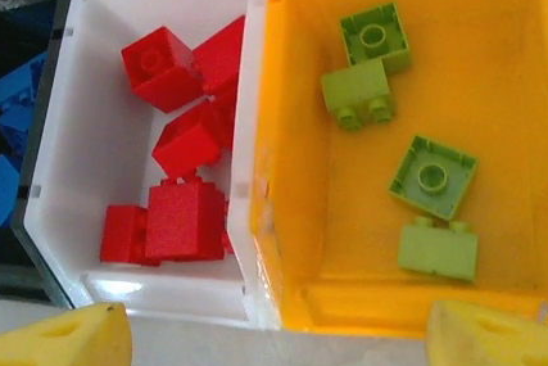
Hit the orange-yellow bin near x=506, y=59 sideways toward the nearest side edge of the frame. Which way is that, right or left?
Answer:
Right
Would the orange-yellow bin near x=506, y=59 get closer to the centre if the camera's view shifted right?
Answer:
Yes
Measuring x from the photo's centre, increasing to the right, is the white bin near x=95, y=149's horizontal error negative or positive?
Answer:
Negative
If the image were flipped top to bottom before planning, on which side, right or left, would the white bin near x=95, y=149 appear?
Answer:
Left
